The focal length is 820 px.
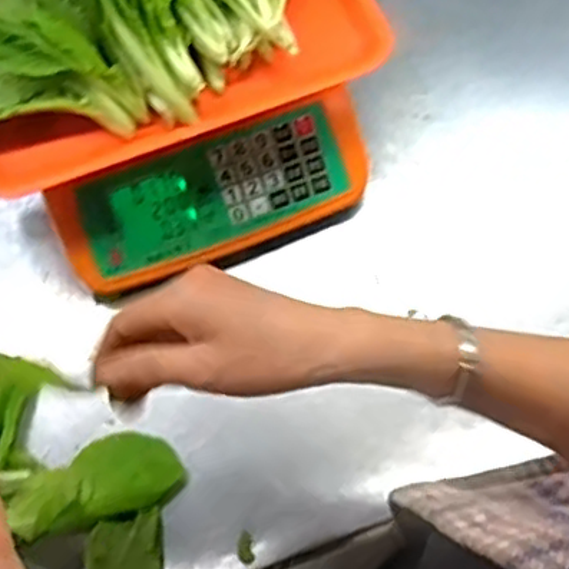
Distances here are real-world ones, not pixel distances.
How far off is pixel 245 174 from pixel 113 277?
12.3cm

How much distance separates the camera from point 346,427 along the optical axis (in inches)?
23.30

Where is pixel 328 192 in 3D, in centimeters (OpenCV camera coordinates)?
(3.3, -7.0, 61.5)

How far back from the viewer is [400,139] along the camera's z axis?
66.6 cm

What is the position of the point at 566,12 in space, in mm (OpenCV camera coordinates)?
(247, -238, 696)

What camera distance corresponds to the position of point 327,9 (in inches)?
22.51

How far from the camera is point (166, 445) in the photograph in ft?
1.95

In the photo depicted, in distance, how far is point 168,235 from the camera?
0.60 meters

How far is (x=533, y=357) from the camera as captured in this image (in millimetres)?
428

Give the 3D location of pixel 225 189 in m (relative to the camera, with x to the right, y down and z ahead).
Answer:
(-0.043, -0.070, 0.595)

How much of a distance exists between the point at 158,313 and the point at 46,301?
260 millimetres

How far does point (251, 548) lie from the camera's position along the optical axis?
571 millimetres

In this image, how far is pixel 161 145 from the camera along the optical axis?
537mm

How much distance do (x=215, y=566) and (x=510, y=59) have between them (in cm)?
45.6

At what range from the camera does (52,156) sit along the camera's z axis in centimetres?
53.6

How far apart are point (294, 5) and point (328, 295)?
0.713 ft

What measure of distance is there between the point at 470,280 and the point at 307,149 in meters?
0.16

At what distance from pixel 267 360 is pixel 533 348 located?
140mm
